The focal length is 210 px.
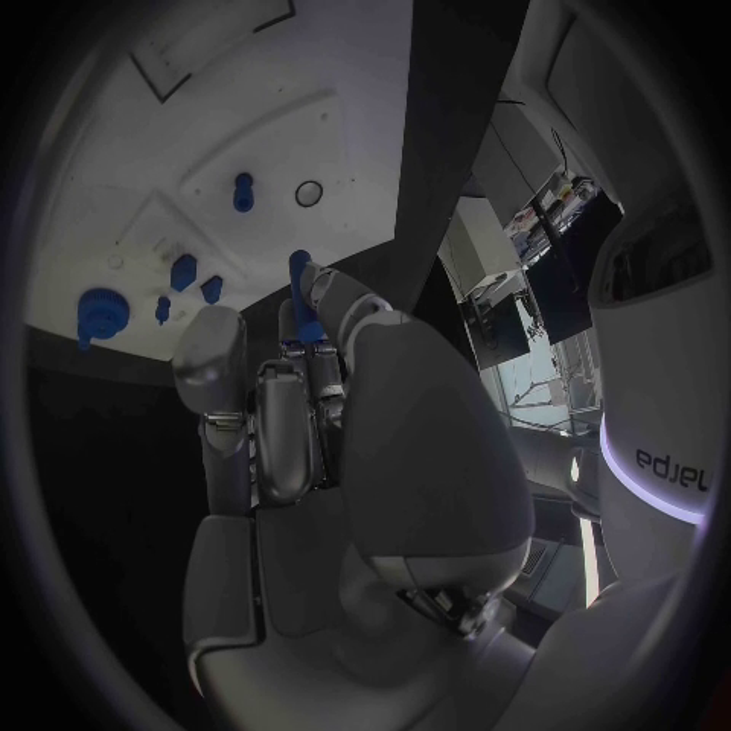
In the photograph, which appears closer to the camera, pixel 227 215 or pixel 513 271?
pixel 227 215

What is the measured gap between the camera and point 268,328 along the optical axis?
0.322 m

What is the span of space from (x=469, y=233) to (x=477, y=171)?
0.394 m

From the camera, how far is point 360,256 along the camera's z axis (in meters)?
0.250

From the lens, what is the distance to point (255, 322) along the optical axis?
11.28 inches

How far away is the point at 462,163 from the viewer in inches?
6.15

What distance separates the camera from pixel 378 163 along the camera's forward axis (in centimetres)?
13.8

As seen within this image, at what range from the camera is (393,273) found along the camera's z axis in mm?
323

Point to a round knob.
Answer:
(102,309)

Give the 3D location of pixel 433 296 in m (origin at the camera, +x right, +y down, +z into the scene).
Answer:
(0.464, -0.350, 1.226)

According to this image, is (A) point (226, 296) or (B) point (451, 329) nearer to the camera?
(A) point (226, 296)

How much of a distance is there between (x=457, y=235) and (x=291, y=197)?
1374 mm

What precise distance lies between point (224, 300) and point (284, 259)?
3.32 inches

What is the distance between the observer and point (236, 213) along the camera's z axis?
123 millimetres

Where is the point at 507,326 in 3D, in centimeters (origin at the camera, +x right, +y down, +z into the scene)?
(99.3, -20.7, 116.0)

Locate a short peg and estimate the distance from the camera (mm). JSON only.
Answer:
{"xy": [242, 189], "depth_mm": 99}

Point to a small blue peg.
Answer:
(299, 271)

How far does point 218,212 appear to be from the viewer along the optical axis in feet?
0.375

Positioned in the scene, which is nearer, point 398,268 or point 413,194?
point 413,194

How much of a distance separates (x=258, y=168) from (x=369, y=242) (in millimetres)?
152
